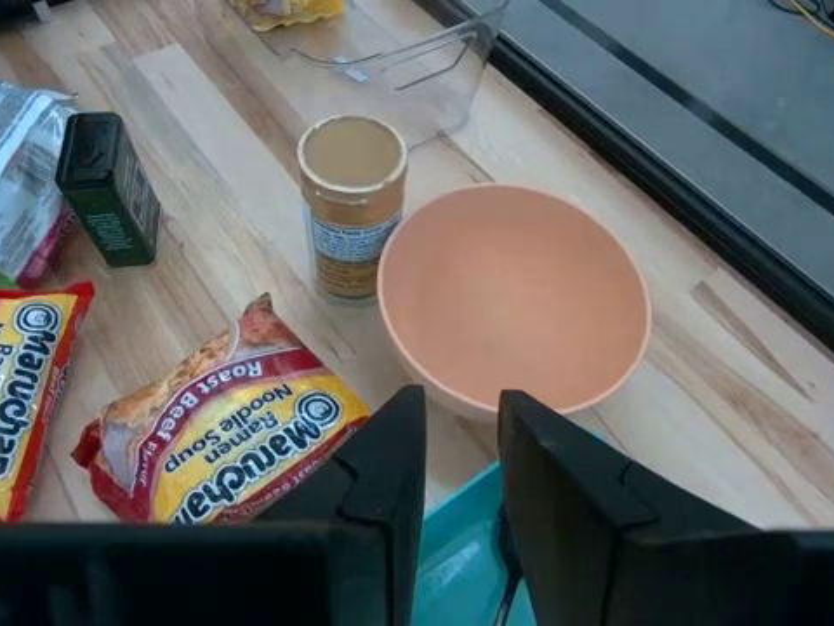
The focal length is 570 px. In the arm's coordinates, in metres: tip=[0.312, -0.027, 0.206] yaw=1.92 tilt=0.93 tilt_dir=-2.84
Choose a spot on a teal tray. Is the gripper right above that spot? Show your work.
Teal tray: at (459, 579)
Spot straight below the gripper: (405, 578)
Offset right in the image ~ 0.028 m
Offset up in the image ~ -0.002 m
Image right, in the arm's axes = (cos(yaw), sin(yaw)) = (cos(1.92), sin(1.92)) = (-0.342, 0.940)
Image up, in the arm's axes = (-sin(yaw), cos(yaw)) = (-0.940, -0.342)
Move = offset right * image right + offset up * image up = 0.028 * (-0.342, 0.940) + (-0.002) * (-0.940, -0.342) = (-0.008, 0.027) m
New position = tip + move = (0.312, -0.027) + (-0.008, 0.027) = (0.304, 0.000) m
Length of the move = sqrt((-0.008)**2 + 0.027**2) = 0.028 m
Lined up (within 0.02 m)? 0.028 >= 0.02, so no
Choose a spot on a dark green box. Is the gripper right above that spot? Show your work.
Dark green box: at (101, 174)
Spot straight below the gripper: (405, 578)
Offset right in the image ~ -0.177 m
Offset up in the image ~ 0.190 m
Image right, in the arm's axes = (cos(yaw), sin(yaw)) = (cos(1.92), sin(1.92)) = (-0.342, 0.940)
Image up, in the arm's axes = (-sin(yaw), cos(yaw)) = (-0.940, -0.342)
Move = offset right * image right + offset up * image up = -0.177 * (-0.342, 0.940) + 0.190 * (-0.940, -0.342) = (-0.118, -0.231) m
New position = tip + move = (0.312, -0.027) + (-0.118, -0.231) = (0.194, -0.258) m
Length of the move = sqrt((-0.118)**2 + (-0.231)**2) = 0.259 m
Lined up (within 0.02 m)? 0.259 >= 0.02, so no
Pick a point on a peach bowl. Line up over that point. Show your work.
Peach bowl: at (513, 293)
Spot straight below the gripper: (405, 578)
Offset right in the image ~ 0.068 m
Offset up in the image ~ 0.169 m
Image right, in the arm's axes = (cos(yaw), sin(yaw)) = (cos(1.92), sin(1.92)) = (-0.342, 0.940)
Image up, in the arm's axes = (-sin(yaw), cos(yaw)) = (-0.940, -0.342)
Move = offset right * image right + offset up * image up = 0.068 * (-0.342, 0.940) + 0.169 * (-0.940, -0.342) = (-0.182, 0.006) m
New position = tip + move = (0.312, -0.027) + (-0.182, 0.006) = (0.130, -0.021) m
Length of the move = sqrt((-0.182)**2 + 0.006**2) = 0.182 m
Lined up already (within 0.02 m)? 0.182 >= 0.02, so no
